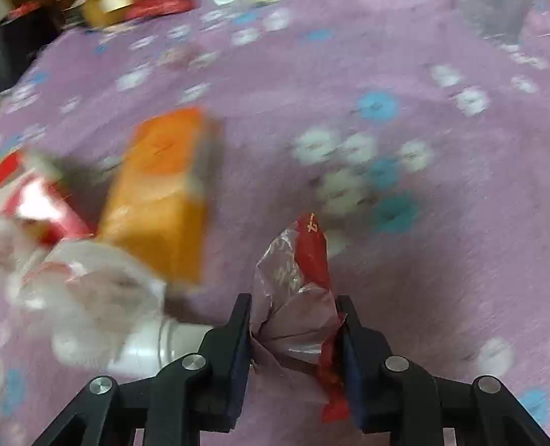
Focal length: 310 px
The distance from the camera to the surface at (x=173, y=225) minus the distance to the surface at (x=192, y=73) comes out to -9cm.
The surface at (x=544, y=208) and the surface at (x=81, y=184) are 32cm apart.
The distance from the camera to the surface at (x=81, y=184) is 20cm.
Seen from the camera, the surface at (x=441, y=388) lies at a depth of 7cm.
